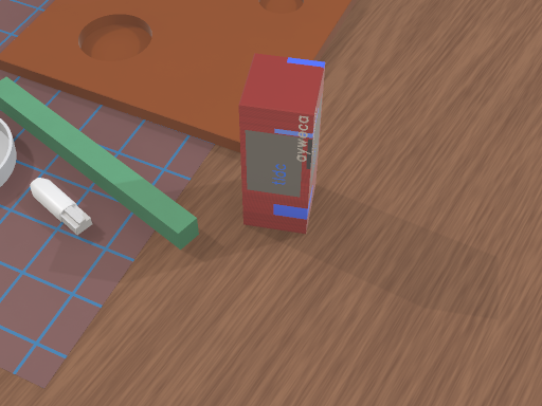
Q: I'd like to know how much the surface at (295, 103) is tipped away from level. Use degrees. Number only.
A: 0
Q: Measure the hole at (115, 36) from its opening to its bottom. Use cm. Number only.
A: 1
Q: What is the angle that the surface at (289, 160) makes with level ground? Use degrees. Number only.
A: 90
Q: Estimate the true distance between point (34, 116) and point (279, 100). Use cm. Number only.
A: 20
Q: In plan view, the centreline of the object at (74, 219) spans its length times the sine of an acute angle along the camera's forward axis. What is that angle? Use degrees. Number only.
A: 44
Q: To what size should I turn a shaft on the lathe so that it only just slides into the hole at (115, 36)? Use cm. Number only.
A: 5
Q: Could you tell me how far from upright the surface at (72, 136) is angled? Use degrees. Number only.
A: 90
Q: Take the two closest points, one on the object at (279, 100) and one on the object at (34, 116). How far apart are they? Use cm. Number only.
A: 3
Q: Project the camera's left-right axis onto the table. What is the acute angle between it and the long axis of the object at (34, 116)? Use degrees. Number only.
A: 41
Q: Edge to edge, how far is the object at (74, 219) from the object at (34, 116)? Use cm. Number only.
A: 2
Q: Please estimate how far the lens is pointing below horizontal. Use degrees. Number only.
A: 51
